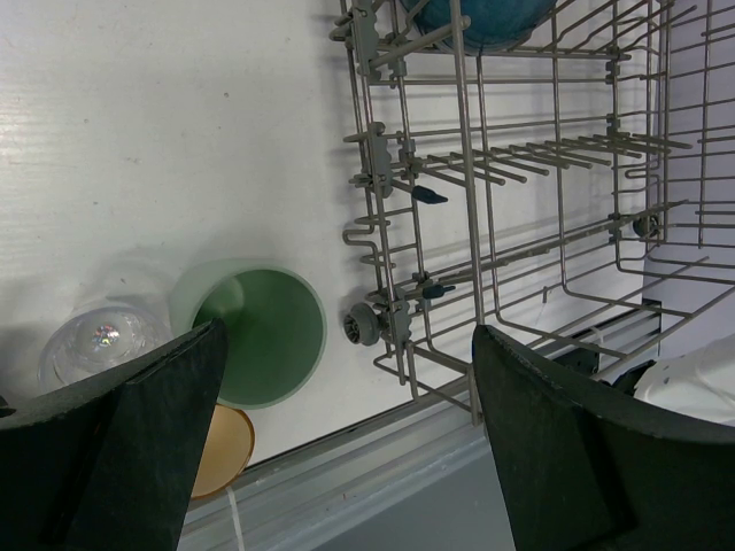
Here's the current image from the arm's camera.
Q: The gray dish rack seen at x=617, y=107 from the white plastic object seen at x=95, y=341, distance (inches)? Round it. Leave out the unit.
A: 22
